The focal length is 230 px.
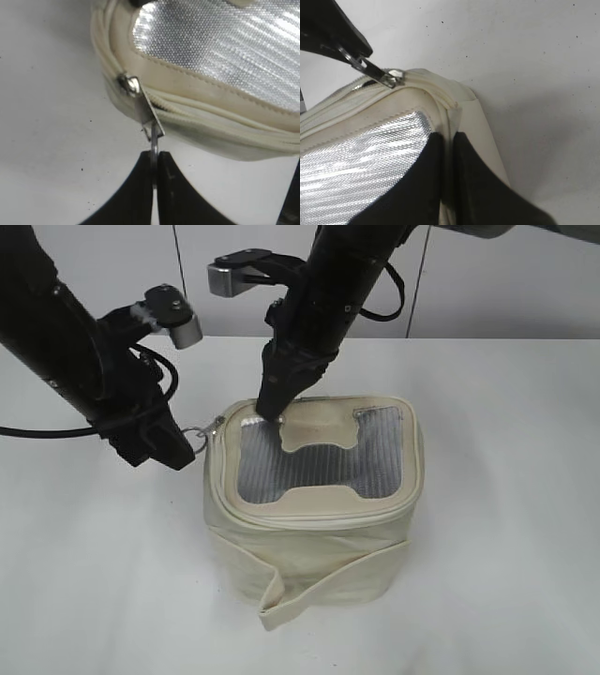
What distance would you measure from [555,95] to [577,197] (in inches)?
3.75

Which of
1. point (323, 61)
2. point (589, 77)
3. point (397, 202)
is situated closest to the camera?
point (397, 202)

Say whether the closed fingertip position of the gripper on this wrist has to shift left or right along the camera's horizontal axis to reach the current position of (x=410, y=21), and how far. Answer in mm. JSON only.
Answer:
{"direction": "left", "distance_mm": 43}

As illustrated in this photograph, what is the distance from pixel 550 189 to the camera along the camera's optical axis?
21.8 centimetres

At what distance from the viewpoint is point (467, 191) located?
0.231ft

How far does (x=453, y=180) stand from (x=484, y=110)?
13.4 centimetres

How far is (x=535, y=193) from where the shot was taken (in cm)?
22.1

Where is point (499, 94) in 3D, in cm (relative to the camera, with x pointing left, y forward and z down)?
(-4.8, 22.8, -0.9)

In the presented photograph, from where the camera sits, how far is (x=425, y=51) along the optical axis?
249mm

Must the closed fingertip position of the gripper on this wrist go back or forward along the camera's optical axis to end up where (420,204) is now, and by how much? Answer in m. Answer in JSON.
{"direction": "back", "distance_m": 0.058}

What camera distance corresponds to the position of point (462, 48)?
0.24 meters

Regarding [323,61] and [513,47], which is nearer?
[513,47]

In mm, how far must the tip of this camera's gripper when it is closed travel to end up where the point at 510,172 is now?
129

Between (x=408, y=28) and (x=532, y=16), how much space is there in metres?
0.13

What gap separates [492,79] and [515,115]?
4.1cm

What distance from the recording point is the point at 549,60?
0.701 feet

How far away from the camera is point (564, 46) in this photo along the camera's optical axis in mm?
210

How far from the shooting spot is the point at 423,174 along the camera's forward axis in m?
0.08

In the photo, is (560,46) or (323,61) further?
(323,61)

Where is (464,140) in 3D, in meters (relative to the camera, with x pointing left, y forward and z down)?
(-0.006, 0.108, 0.017)

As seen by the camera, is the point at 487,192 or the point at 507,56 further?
the point at 507,56

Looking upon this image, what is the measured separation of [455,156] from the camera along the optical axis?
98 mm

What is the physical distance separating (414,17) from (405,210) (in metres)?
0.23

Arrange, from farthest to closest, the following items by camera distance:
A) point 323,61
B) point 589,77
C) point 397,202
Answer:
point 323,61 → point 589,77 → point 397,202

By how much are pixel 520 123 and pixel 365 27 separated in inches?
8.00

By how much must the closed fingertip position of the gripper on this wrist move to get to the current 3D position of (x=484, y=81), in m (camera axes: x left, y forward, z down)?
(-0.035, 0.111, -0.048)

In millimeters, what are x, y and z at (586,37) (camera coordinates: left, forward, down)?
(-119, 204, -58)
